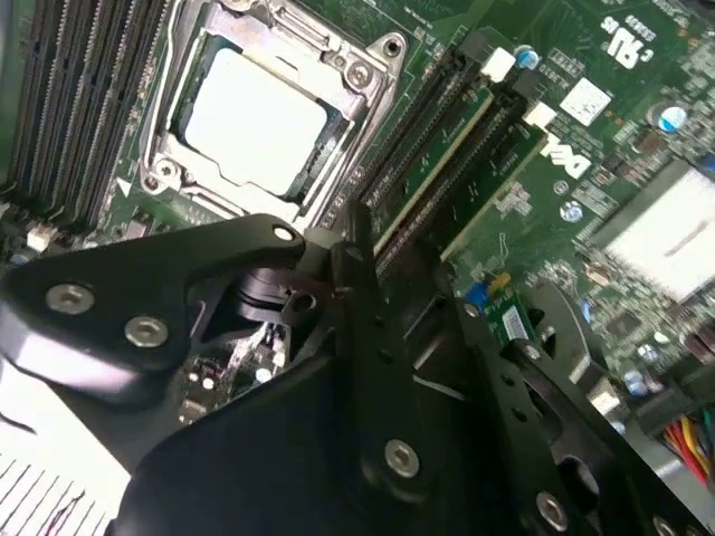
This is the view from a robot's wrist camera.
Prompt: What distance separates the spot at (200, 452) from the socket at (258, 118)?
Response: It comes to 0.126 meters.

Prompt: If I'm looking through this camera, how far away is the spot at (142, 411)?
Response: Looks like 0.069 meters.

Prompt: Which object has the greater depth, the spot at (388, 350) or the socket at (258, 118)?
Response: It's the socket at (258, 118).

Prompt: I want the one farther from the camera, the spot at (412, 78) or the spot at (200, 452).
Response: The spot at (412, 78) is the more distant one.

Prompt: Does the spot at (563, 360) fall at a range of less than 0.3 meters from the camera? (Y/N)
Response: Y

